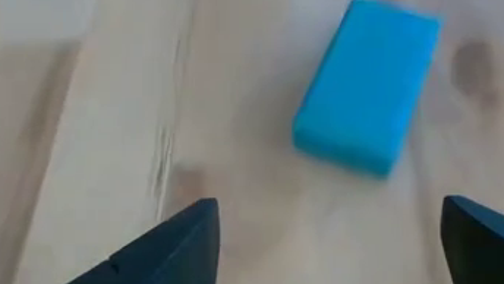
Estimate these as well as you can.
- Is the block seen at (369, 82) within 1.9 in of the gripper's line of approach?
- yep
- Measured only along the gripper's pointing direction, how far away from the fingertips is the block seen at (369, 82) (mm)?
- 59 mm
